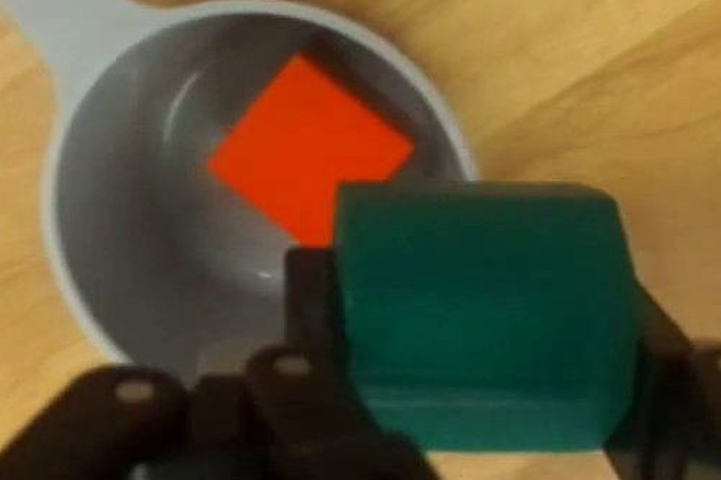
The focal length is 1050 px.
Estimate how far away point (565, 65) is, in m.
0.242
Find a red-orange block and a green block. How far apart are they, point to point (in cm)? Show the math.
Red-orange block: at (307, 142), depth: about 22.4 cm
Green block: at (486, 274), depth: about 14.0 cm
Difference across the image: about 3.0 cm
Depth difference = 22.4 - 14.0 = 8.4 cm
Distance = sqrt(difference across the image^2 + depth difference^2) = sqrt(3.0^2 + 8.4^2) = 8.9 cm
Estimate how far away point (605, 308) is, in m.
0.138
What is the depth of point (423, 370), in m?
0.140
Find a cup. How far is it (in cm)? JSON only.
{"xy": [168, 252], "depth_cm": 25.5}
